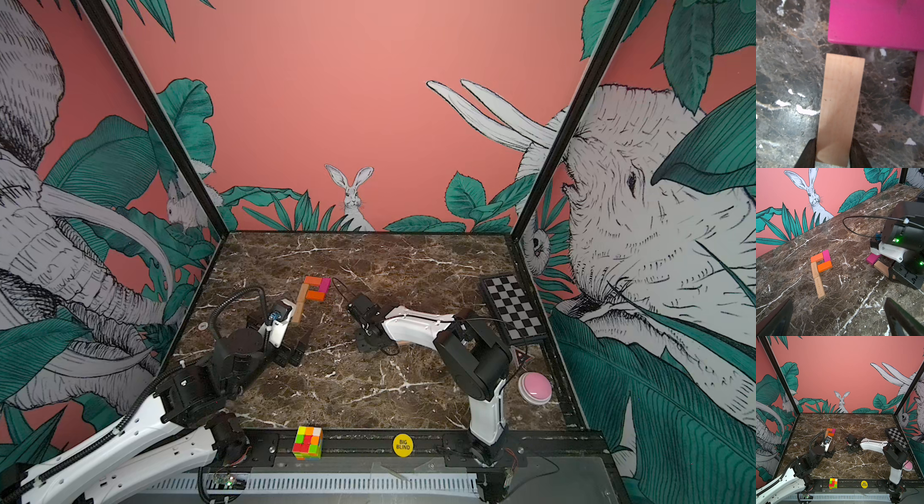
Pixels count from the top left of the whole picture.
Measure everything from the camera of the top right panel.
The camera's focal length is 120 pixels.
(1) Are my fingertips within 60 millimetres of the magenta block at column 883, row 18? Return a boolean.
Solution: False
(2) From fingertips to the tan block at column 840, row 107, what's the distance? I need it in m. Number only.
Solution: 0.036
